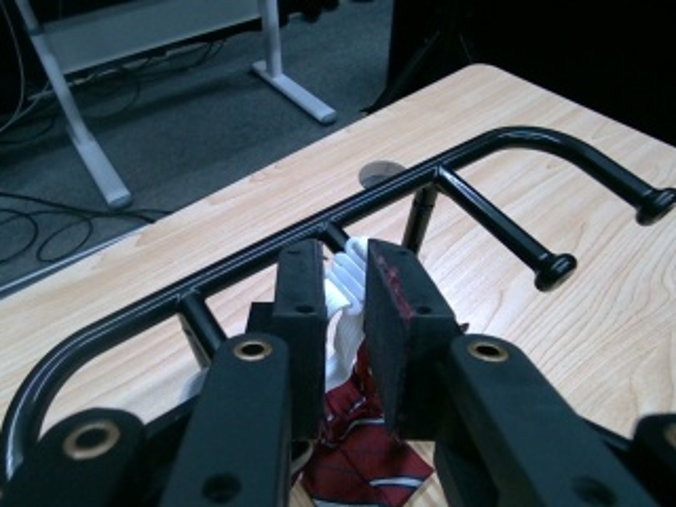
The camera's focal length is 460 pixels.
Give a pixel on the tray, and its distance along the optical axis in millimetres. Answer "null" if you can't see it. null
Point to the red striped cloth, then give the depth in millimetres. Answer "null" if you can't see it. (x=360, y=451), 261 millimeters
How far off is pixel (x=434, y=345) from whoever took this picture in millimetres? 77
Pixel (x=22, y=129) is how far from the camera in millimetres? 1495
